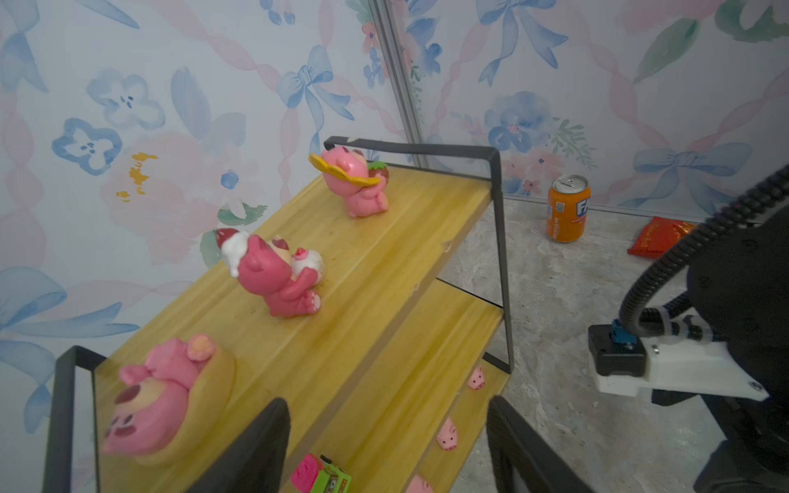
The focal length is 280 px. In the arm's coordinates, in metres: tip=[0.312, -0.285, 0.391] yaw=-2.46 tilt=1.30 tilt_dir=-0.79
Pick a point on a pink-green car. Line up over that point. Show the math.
Pink-green car: pixel (319, 473)
Where the gripper would land: (414, 441)
Gap right in the picture ≈ -0.128 m
Gap up in the picture ≈ 0.021 m, after correcting for the viewing angle (in raw pixels, the point is below the landing spot)
Picture right, in the arm's axes = (cos(yaw), sin(yaw)) = (cos(-2.46), sin(-2.46)) = (-0.777, -0.630)
Picture up, in the arm's axes = (-sin(yaw), cos(yaw)) = (0.630, -0.777)
Move = gap right · picture right + gap up · picture up = -0.128 · (-0.777, -0.630) + 0.021 · (0.630, -0.777) = (0.113, 0.064) m
Target = tip + move = (0.312, -0.285) + (0.113, 0.064) = (0.425, -0.221) m
Distance to move = √(0.113² + 0.064²) = 0.130 m
Lined up before moving (within 0.02 m)? 0.130 ≥ 0.02, so no
